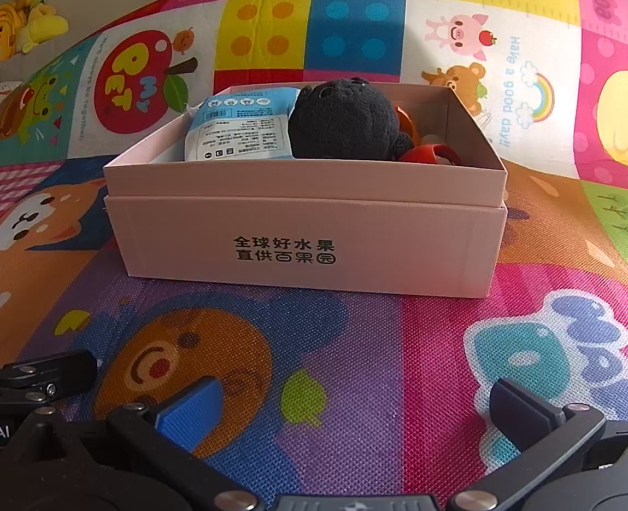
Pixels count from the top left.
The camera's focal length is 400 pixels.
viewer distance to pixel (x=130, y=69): 16.5 in
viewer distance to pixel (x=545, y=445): 2.5 in
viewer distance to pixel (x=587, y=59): 13.4 in
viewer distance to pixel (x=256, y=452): 5.2 in
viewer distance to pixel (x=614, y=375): 5.4 in
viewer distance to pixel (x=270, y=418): 5.7 in
